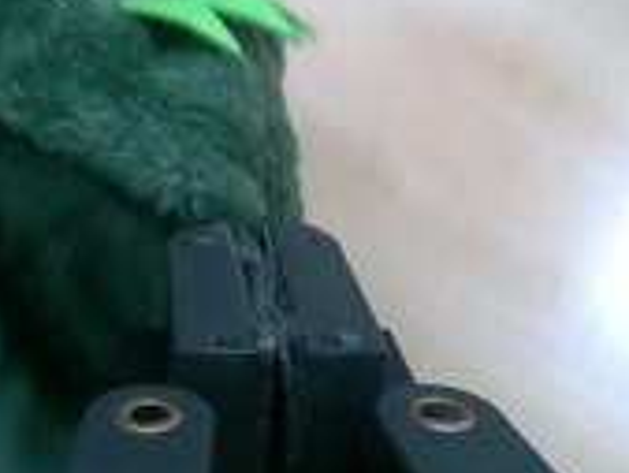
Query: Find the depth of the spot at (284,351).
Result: 7.9 cm
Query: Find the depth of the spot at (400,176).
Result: 19.5 cm
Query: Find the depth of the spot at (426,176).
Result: 19.7 cm
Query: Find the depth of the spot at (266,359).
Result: 7.7 cm
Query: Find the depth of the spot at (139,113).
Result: 11.2 cm
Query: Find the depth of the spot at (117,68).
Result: 11.8 cm
